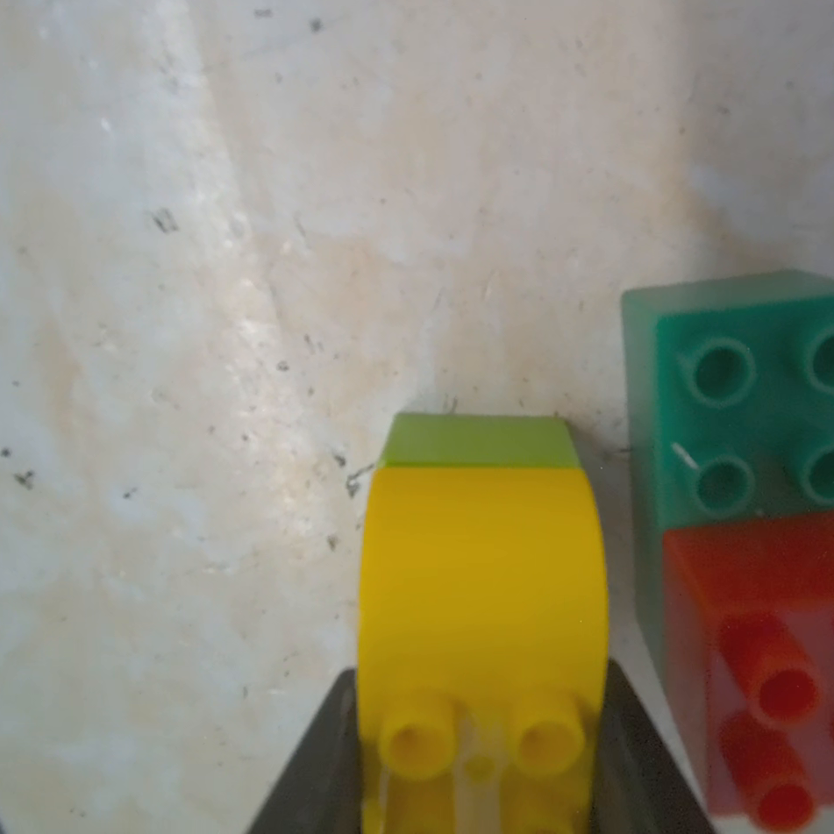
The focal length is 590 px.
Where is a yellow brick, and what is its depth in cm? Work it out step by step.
Pixel: (485, 612)
Opposite edges: (358, 650), (607, 650)
Span in pixels = 607 - 358 = 249 px
Physical span ≈ 3.0 cm
Distance = focal length · physical span / span in pixels = 590 · 3.0 / 249 = 7.1 cm
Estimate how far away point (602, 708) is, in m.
0.08
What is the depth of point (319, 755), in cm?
7.1
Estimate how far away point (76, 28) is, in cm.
9.3
